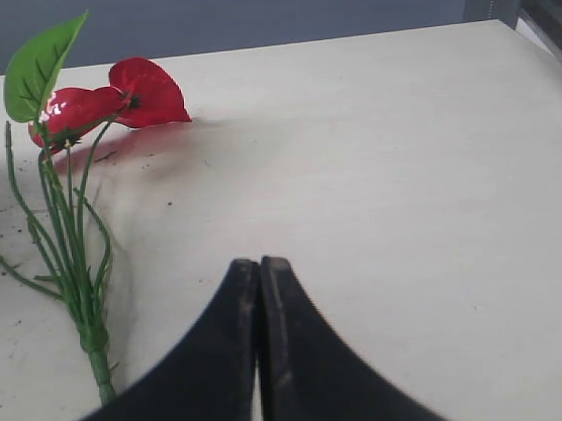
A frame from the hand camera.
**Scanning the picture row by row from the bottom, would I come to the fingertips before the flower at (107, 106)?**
Yes.

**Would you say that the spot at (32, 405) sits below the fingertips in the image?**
Yes.

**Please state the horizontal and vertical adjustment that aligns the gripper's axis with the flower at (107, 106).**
You'd move 13.6 centimeters to the left and 4.0 centimeters down.

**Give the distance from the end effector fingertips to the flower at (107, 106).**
Close to 37.1 centimeters.

